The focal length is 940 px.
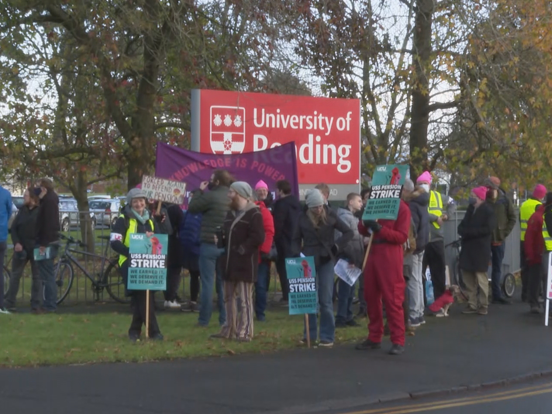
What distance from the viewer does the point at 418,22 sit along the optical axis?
20189 millimetres

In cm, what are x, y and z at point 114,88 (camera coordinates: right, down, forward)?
(-306, -225, 1793)

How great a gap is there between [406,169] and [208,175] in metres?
3.84

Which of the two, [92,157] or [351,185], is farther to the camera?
[92,157]

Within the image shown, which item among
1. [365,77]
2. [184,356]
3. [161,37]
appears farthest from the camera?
[365,77]

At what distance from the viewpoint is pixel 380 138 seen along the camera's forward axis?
22.2 metres

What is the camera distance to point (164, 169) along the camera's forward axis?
1353 cm

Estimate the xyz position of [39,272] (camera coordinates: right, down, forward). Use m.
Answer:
(-3.43, 0.95, 13.72)

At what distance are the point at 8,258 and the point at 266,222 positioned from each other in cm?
584

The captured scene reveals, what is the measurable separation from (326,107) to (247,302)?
507 cm

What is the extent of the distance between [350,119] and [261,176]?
7.06ft

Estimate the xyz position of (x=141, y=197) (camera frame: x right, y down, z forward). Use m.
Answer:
(-1.54, -0.11, 10.87)

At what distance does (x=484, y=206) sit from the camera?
46.3 ft

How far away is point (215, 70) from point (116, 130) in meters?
5.38

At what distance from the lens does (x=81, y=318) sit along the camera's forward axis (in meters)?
13.1

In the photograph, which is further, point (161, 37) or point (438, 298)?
point (161, 37)

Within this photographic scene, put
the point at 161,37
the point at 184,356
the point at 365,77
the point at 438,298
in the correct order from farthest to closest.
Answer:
the point at 365,77
the point at 161,37
the point at 438,298
the point at 184,356

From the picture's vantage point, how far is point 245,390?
27.4 ft

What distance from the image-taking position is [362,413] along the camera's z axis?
7.76m

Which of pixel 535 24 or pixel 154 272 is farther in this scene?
pixel 535 24

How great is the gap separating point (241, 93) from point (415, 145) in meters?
8.71

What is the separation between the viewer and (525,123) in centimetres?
2072

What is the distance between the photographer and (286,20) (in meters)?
14.6
